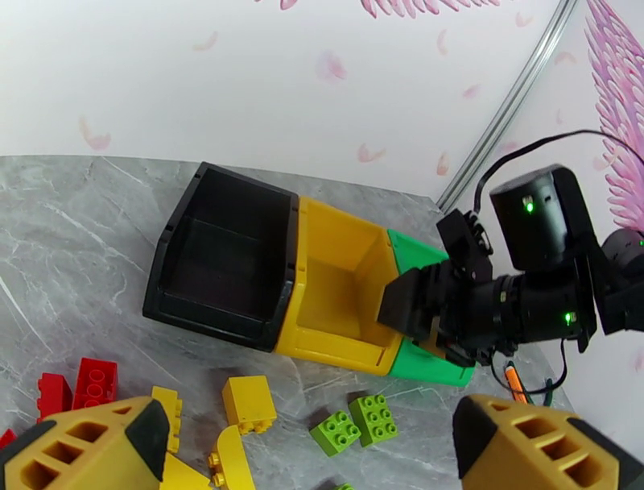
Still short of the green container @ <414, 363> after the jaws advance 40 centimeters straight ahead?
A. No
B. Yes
A
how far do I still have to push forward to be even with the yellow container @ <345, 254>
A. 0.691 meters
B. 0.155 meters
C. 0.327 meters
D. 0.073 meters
C
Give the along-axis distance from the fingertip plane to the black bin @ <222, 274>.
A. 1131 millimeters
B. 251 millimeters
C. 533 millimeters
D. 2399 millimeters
B
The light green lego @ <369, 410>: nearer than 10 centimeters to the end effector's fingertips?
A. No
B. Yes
A
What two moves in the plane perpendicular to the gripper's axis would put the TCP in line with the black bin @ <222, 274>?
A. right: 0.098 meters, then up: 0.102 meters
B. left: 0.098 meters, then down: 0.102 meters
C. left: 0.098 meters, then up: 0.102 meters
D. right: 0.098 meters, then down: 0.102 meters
B
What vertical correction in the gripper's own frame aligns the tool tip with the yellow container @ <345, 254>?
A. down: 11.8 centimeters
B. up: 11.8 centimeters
A
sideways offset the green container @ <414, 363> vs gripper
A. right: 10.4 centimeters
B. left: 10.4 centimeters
A
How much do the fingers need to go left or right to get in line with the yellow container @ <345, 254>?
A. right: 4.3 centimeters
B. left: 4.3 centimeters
A
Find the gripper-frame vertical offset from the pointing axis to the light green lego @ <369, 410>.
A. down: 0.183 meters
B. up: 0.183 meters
A
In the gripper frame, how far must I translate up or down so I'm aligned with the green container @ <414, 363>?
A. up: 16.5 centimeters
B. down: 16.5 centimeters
B
